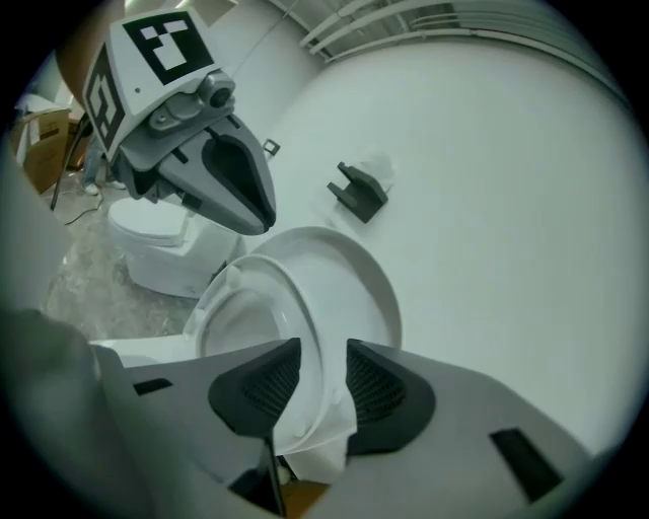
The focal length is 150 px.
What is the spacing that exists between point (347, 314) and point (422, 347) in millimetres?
220

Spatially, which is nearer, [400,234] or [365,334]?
[365,334]

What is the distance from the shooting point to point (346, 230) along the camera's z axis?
1.560 ft

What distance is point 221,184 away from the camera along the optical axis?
9.1cm

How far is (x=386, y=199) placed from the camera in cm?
39.7

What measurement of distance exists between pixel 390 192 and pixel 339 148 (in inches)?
14.91

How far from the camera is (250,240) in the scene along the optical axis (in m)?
0.893

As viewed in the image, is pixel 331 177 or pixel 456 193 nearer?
pixel 456 193

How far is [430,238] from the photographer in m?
0.315

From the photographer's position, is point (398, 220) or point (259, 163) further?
point (398, 220)

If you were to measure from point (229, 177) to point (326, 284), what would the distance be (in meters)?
0.196

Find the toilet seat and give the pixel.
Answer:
(288,295)

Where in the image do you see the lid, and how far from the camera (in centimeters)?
[360, 273], 22.2 centimeters

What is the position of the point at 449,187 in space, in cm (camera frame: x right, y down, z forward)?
(31.5, -18.7, 29.8)

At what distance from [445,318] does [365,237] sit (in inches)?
11.29

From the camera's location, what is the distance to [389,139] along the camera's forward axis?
433 millimetres

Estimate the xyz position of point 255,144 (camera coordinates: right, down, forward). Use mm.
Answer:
(-67, -115, 121)

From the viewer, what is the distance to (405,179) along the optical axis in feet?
1.244

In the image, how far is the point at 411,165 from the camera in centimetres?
37.2
